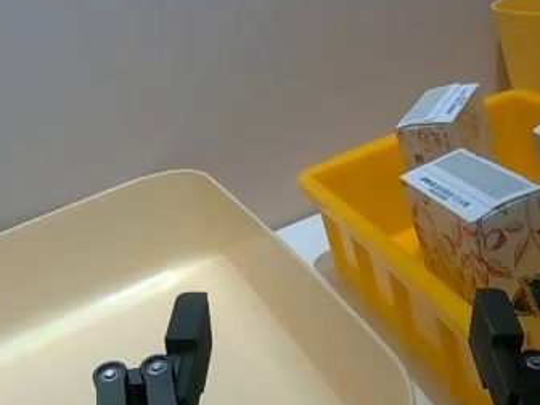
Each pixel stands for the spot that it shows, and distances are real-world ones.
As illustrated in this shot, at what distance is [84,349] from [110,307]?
4.2 cm

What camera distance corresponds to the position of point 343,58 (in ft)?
1.601

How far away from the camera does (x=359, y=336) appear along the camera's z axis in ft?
0.849

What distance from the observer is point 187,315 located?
0.579ft

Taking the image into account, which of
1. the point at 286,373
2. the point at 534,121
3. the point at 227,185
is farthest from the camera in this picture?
the point at 227,185

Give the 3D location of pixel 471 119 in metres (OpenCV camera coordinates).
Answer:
(0.118, -0.048, 0.360)

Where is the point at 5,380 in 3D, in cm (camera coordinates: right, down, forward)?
(-17.3, 11.7, 43.1)

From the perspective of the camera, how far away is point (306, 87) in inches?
19.19

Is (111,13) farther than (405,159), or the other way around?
(111,13)

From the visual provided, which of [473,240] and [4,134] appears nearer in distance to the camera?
[473,240]

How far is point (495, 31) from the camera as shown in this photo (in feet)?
1.703

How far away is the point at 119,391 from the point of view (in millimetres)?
158

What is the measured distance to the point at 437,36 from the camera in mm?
506

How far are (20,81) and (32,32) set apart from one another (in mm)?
33

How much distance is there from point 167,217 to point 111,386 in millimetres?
322

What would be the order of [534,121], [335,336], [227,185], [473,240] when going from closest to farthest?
[473,240] → [335,336] → [534,121] → [227,185]

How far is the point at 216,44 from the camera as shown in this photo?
0.456 metres

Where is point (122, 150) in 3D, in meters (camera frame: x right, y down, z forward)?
(-0.105, -0.038, 0.463)

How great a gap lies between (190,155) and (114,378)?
0.328 m

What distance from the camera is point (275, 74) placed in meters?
0.477

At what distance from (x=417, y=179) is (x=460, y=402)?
0.357 feet

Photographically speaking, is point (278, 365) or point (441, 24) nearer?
point (278, 365)

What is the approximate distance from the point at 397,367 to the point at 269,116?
0.289 m
